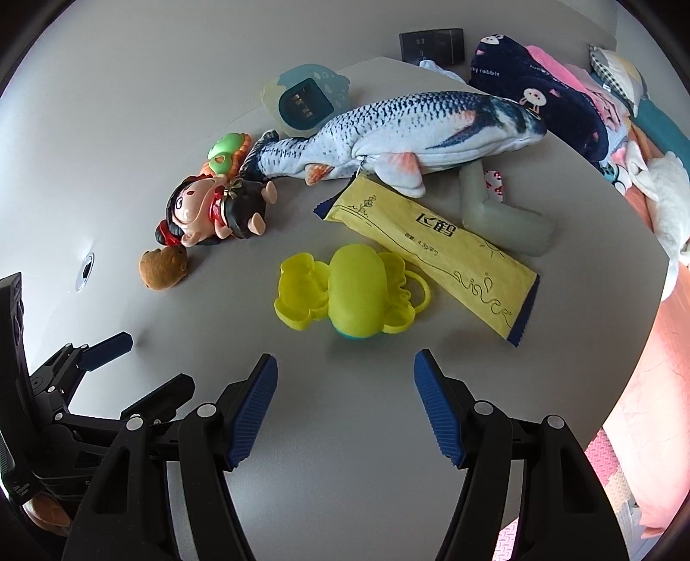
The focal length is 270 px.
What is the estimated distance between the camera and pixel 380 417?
0.421 feet

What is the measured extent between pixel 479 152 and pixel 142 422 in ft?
0.697

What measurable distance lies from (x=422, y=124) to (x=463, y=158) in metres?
0.032

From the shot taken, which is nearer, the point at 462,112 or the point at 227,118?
the point at 462,112

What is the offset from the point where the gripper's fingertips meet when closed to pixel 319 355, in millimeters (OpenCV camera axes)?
(-16, 1, 18)

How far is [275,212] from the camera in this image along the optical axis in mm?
196

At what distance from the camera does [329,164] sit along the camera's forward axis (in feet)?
0.566

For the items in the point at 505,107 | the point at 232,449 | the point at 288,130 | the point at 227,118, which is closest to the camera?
the point at 232,449

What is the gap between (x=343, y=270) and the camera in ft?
0.433

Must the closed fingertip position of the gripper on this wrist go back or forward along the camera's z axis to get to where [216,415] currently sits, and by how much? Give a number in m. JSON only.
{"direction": "back", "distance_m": 0.060}

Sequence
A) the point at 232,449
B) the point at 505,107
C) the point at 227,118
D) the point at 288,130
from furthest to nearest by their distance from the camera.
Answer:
1. the point at 227,118
2. the point at 288,130
3. the point at 505,107
4. the point at 232,449

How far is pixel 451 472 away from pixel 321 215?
174mm

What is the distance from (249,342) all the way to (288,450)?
0.233ft

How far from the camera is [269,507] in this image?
11.6cm

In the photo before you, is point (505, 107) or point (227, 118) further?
point (227, 118)

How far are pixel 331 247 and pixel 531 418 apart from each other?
16.5cm

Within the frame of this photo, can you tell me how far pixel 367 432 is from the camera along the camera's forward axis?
0.127 m

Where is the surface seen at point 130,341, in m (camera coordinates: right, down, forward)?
(-0.191, 0.045, 0.175)

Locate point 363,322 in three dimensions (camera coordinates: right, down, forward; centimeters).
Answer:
(0.8, 1.5, 12.3)

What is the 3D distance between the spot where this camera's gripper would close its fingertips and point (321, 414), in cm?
3.5

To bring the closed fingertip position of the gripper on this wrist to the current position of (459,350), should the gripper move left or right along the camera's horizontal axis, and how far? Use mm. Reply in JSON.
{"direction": "right", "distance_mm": 61}

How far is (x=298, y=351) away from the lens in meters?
0.151

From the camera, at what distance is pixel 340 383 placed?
140mm

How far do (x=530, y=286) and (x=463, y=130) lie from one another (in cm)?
10.1

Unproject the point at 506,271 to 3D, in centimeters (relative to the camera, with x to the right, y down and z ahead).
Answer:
(9.1, -1.1, 13.0)

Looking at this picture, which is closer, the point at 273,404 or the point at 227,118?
the point at 273,404

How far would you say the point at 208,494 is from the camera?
0.041 m
